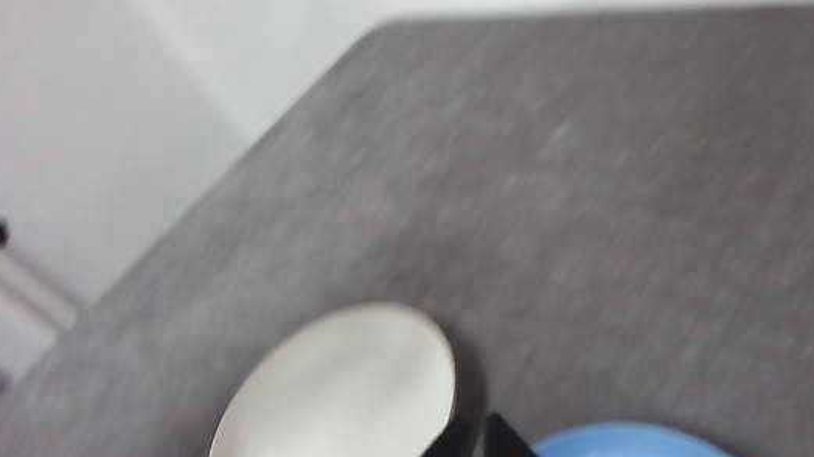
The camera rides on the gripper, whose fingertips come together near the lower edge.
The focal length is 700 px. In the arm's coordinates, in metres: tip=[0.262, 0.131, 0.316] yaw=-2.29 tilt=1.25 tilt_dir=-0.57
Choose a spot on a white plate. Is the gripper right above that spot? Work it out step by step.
White plate: pixel (330, 428)
Where the gripper would land: below the picture
Error right in the picture ≈ -0.235 m
Error up in the picture ≈ 0.246 m
Picture right, in the arm's axes = (cos(yaw), sin(yaw)) = (cos(-2.29), sin(-2.29)) = (-0.659, -0.752)
Picture up, in the arm's axes = (-sin(yaw), cos(yaw)) = (0.752, -0.659)
Move = error right × picture right + error up × picture up = -0.235 × (-0.659, -0.752) + 0.246 × (0.752, -0.659) = (0.340, 0.015) m
Goal = tip + move = (0.262, 0.131) + (0.340, 0.015) = (0.602, 0.146) m
Distance to move = √(0.340² + 0.015²) = 0.340 m
Lined up (within 0.02 m)? 0.340 ≥ 0.02, so no
